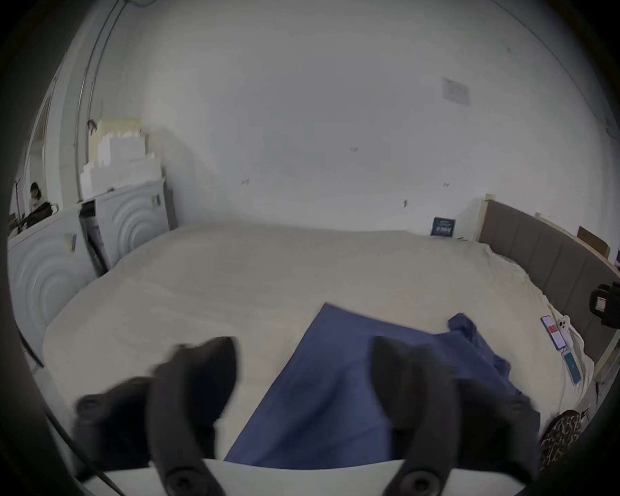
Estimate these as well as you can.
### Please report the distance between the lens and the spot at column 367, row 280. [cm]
61.8 cm

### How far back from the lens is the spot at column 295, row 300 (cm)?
52.0 cm

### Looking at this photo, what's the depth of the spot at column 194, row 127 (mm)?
993 mm

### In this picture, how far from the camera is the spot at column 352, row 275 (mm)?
646 mm

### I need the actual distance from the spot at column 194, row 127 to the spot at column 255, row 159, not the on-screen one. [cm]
53.3 cm

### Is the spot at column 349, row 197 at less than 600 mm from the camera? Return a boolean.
False

